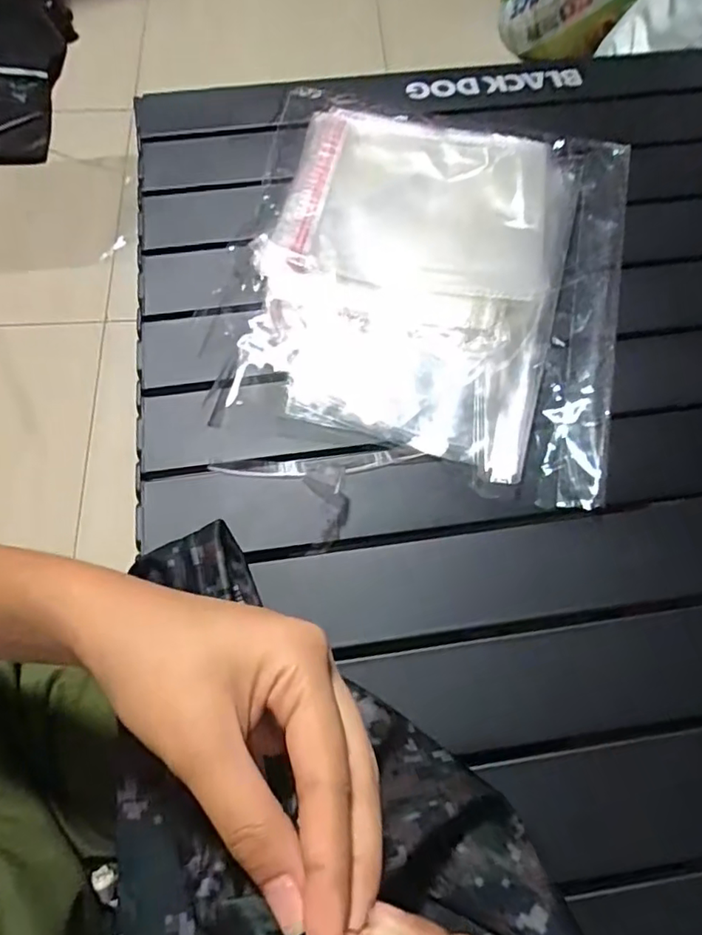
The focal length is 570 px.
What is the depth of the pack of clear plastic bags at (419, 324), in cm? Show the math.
Endpoints: (327, 93), (327, 503)
Physical size ≈ 27.6 cm
Size in the image = 503 - 93 = 410 px
Depth = focal length · physical size / size in the image = 570 · 27.6 / 410 = 38.4 cm
